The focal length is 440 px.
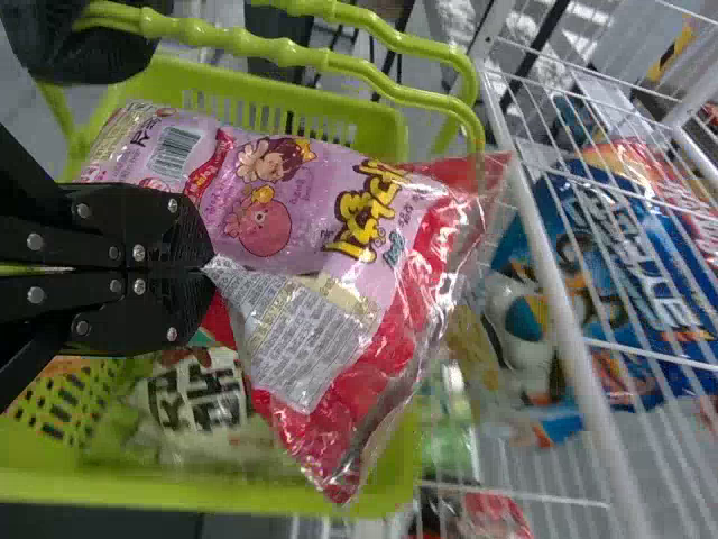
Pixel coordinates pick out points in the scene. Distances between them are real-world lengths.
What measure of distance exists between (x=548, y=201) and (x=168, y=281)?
16.69 inches

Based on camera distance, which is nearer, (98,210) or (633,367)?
(98,210)

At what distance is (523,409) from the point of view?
0.435 m

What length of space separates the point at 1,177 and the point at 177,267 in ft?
0.204

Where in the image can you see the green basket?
(224, 494)

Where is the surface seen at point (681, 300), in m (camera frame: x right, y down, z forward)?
(0.263, 0.028, 0.363)

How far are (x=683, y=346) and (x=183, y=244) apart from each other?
1.226ft

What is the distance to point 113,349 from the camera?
0.125m

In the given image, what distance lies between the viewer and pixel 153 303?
14.1 cm

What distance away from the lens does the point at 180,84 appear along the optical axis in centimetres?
40.0

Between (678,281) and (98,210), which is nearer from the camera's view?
(98,210)

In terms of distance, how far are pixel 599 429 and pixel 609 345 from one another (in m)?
0.057

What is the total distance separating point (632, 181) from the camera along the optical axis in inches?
17.24

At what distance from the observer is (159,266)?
0.469 feet

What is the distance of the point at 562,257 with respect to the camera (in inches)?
17.52

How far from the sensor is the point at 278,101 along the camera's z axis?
441mm

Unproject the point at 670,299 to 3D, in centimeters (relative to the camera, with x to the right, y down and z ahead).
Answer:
(25.5, 2.7, 36.5)

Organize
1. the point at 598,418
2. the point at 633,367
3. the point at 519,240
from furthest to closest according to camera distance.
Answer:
the point at 519,240 > the point at 633,367 > the point at 598,418
